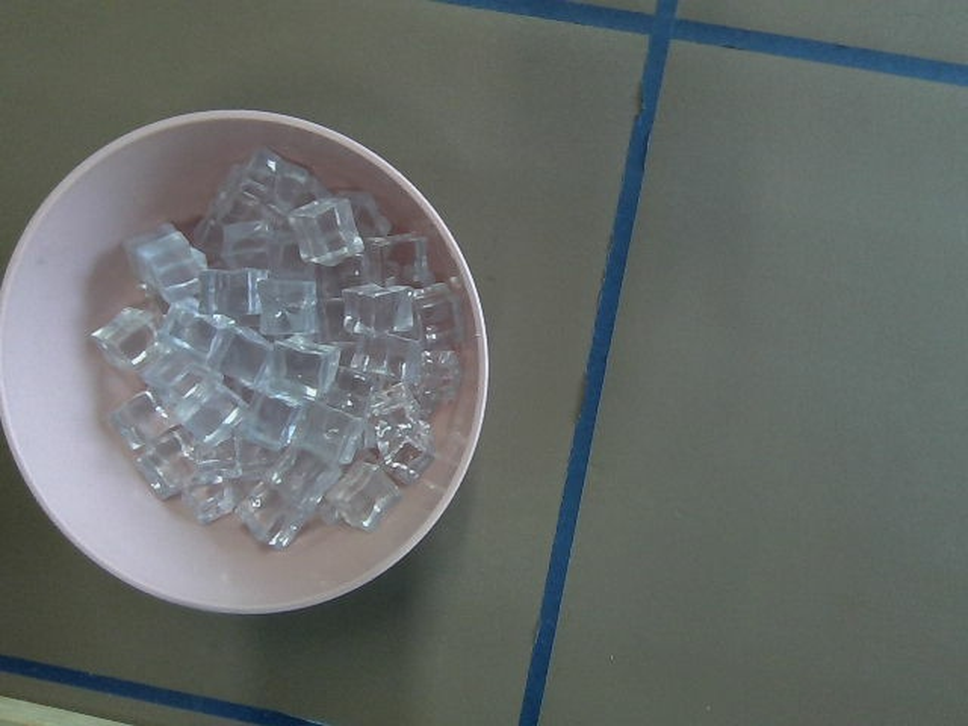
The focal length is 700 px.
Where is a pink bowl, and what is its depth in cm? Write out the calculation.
Location: (68, 280)
Edge pixels: (243, 111), (243, 611)
Span in the image = 611 - 111 = 500 px
Physical span ≈ 20.0 cm
Distance from the camera = focal length · physical span / span in the image = 700 · 20.0 / 500 = 28.0 cm
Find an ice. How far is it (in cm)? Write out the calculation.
Location: (288, 301)
Edge pixels: (286, 280), (289, 335)
Span in the image = √((289 - 286)² + (335 - 280)²) = 55 px
Physical span ≈ 2.4 cm
Distance from the camera = focal length · physical span / span in the image = 700 · 2.4 / 55 = 30.5 cm
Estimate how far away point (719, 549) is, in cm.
36.7
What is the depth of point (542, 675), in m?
0.376
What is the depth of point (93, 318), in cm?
32.4
